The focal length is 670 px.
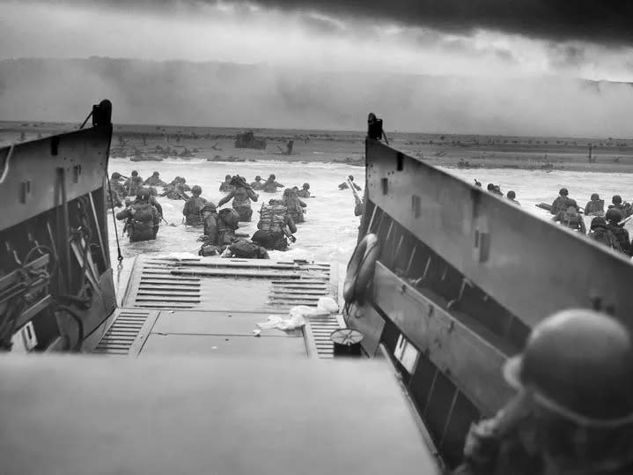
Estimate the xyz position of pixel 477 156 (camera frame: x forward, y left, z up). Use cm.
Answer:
(4760, -1148, 577)

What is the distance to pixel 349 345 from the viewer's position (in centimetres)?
430

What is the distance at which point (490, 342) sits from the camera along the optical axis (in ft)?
9.49

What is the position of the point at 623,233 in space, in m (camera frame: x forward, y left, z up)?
(9.66, -4.43, 0.06)

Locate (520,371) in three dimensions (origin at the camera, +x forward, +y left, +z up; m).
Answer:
(1.65, -0.50, -0.33)

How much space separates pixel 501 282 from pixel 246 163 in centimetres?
3232

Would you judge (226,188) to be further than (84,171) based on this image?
Yes

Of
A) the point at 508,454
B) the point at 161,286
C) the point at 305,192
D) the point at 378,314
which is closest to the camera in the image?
the point at 508,454

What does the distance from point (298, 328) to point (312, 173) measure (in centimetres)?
2452

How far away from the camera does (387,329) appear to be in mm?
4617

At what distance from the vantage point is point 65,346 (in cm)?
461

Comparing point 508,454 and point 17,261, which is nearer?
point 508,454

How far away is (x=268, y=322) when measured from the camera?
5717 millimetres

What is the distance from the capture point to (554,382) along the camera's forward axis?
1.53 meters

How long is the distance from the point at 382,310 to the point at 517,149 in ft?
185

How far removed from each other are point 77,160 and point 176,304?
1754mm

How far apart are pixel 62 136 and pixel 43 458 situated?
3.91 m

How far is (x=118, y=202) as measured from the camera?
14.9 m

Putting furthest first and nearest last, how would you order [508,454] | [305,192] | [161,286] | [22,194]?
[305,192] → [161,286] → [22,194] → [508,454]

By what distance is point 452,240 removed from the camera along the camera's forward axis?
3.49 m

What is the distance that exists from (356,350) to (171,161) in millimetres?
30344

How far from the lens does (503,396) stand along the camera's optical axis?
2.59 metres

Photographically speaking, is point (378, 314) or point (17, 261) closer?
point (17, 261)
